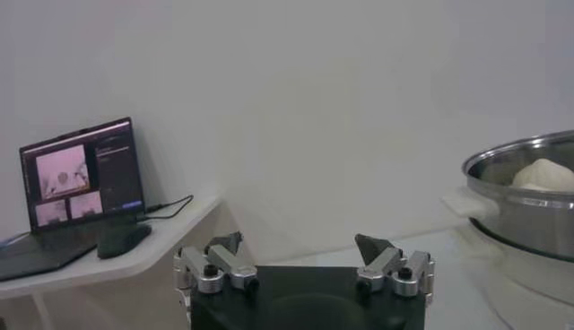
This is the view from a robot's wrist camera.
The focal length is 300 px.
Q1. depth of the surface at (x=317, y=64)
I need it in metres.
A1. approximately 0.690 metres

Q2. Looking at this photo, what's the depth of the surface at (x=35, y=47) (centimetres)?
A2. approximately 79.8 centimetres

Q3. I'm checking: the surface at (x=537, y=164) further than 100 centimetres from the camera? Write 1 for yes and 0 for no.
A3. 0

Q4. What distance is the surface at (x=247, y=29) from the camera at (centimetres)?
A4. approximately 70.3 centimetres

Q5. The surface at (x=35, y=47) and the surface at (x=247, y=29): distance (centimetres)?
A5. approximately 59.9 centimetres

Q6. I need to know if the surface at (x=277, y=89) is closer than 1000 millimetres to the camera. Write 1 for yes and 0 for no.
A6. 1

